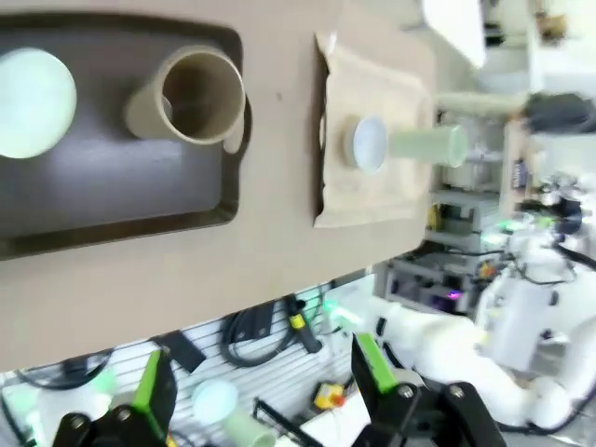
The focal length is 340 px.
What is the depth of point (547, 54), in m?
2.329
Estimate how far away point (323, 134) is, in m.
0.573
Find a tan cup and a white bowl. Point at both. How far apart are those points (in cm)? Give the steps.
Tan cup: at (193, 101), depth ~ 37.3 cm
White bowl: at (365, 140), depth ~ 65.1 cm
Difference in the image plane ~ 26.8 cm
Depth difference = 65.1 - 37.3 = 27.8 cm
Total distance = sqrt(difference in the image plane**2 + depth difference**2) = sqrt(26.8**2 + 27.8**2) = 38.6 cm
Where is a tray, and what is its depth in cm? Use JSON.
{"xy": [106, 185], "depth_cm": 37.8}
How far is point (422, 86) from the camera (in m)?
0.824
